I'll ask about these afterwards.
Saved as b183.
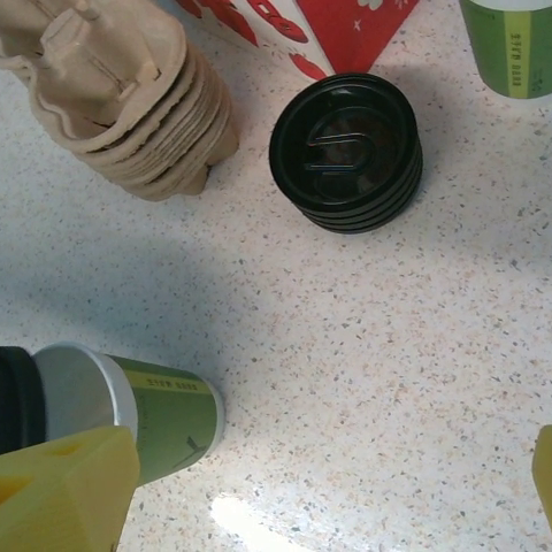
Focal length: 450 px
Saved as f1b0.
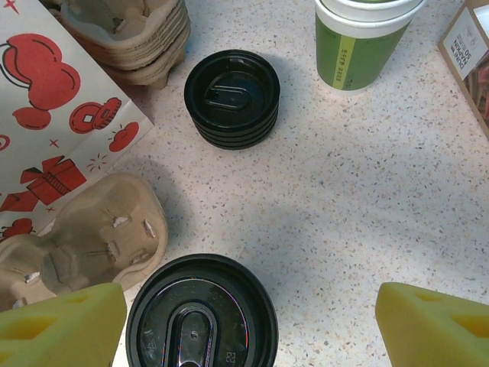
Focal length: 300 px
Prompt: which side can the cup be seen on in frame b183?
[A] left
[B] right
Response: [A]

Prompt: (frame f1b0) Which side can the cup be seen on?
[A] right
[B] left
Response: [A]

